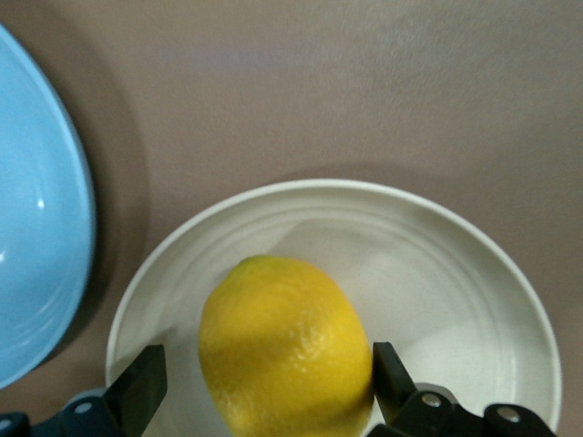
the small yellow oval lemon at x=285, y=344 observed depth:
120 mm
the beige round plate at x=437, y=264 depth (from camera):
150 mm
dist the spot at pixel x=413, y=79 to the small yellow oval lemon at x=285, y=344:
119 mm
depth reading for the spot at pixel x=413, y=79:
149 mm
